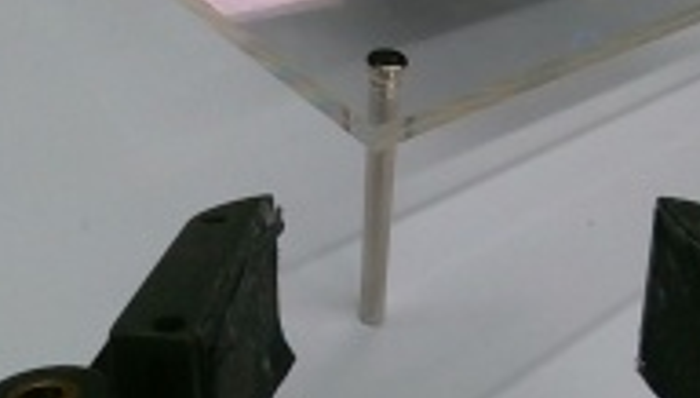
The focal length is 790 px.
How far back from the lens is the spot at pixel (9, 147) in millimeters? Tell me briefly. -> The camera is 213 mm from the spot at pixel (9, 147).
If I'm looking through this camera, how far away is the spot at pixel (92, 177) in millimeters? Tell me briefly. -> Looks like 210 mm.
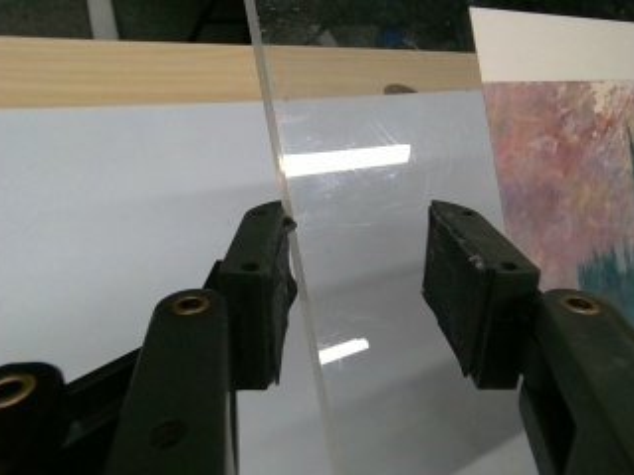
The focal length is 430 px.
How far back from the lens is the spot at pixel (220, 52) in millimeters? Tell me briefly. -> The camera is 380 mm from the spot at pixel (220, 52).
If I'm looking through this camera, how far away is the spot at pixel (468, 86) in millimeters? Tell me briefly. -> Looks like 131 mm.
